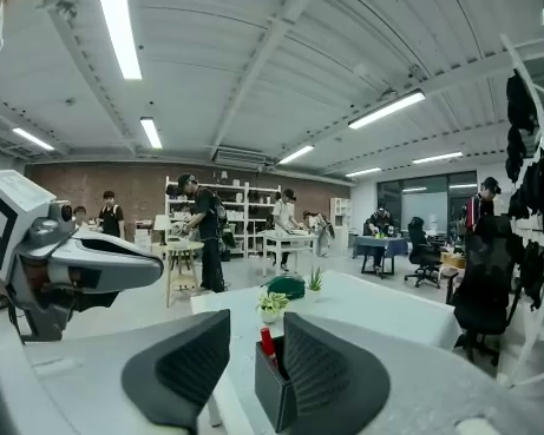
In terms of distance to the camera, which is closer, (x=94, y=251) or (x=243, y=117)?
(x=94, y=251)

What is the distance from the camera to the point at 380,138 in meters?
3.376

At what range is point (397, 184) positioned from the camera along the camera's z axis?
4.631m

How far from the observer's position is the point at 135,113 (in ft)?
7.646

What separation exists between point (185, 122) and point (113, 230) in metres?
2.464

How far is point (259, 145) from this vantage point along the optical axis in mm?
4176

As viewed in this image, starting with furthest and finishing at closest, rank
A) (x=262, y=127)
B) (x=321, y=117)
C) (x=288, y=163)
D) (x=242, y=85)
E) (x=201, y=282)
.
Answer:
(x=288, y=163)
(x=262, y=127)
(x=321, y=117)
(x=201, y=282)
(x=242, y=85)

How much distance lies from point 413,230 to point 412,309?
287.9 cm

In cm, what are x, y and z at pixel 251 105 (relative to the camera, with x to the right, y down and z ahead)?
(-29.3, -179.4, 259.4)

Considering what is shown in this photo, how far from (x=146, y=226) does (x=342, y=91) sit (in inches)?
186.36

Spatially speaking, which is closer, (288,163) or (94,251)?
(94,251)

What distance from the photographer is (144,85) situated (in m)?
1.755

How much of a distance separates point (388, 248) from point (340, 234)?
8.250ft

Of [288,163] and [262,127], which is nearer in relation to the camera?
[262,127]

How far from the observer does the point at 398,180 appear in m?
4.621

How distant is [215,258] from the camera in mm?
2173

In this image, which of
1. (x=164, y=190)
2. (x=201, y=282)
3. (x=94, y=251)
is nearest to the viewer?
(x=94, y=251)

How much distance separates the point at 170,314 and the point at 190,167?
3858 mm

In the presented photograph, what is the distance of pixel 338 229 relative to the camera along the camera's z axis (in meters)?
5.374

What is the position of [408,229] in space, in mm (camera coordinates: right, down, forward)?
(2368, 179, 2713)

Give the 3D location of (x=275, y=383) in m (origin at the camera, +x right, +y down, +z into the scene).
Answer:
(0.008, 0.198, 0.165)

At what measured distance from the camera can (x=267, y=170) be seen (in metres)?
4.950

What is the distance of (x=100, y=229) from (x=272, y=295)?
12.784 feet
